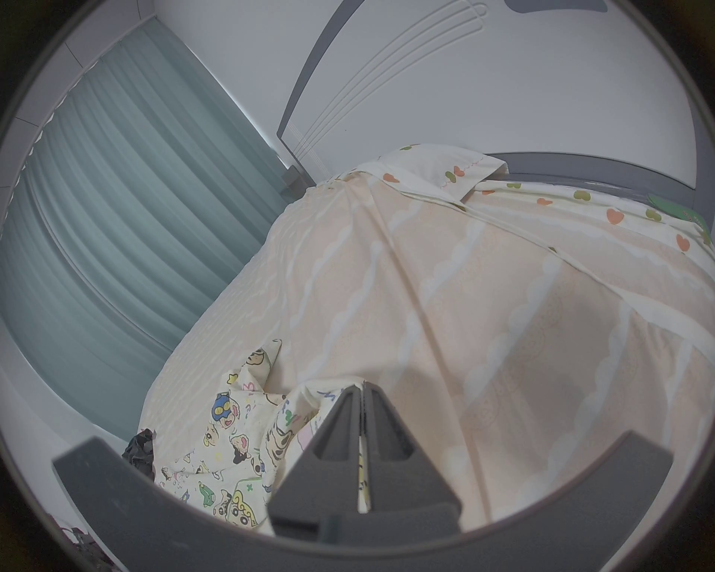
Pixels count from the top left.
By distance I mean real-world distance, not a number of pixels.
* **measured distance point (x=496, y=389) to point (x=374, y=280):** 13.9 centimetres
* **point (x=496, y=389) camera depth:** 10.2 centimetres
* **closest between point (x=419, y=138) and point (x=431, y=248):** point (x=431, y=248)
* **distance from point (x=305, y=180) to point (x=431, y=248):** 119.7 centimetres
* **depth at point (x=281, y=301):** 34.3 centimetres
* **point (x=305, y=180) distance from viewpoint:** 111.4 centimetres
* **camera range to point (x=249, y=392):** 19.2 centimetres
